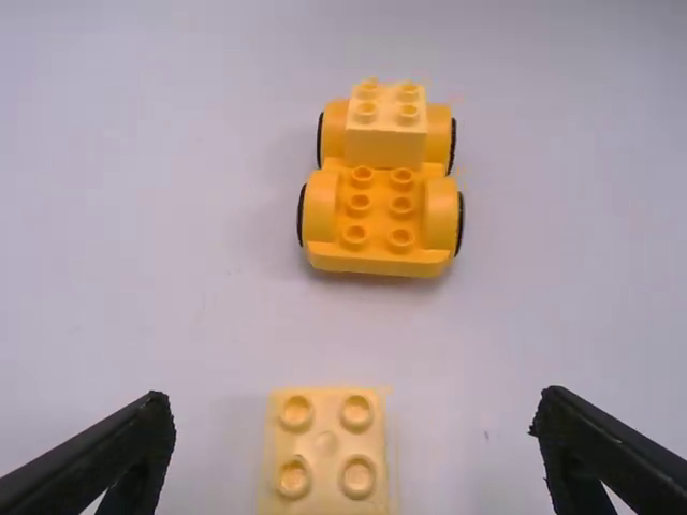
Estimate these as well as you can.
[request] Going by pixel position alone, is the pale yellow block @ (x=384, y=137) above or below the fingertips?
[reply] above
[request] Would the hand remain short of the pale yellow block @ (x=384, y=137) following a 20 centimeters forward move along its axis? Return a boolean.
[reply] false
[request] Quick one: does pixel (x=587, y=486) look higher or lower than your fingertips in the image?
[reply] lower
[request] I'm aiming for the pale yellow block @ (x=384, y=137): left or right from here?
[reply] right
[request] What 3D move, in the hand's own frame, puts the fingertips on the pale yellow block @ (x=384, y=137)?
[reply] right by 1.2 centimeters / up by 4.4 centimeters / forward by 9.8 centimeters
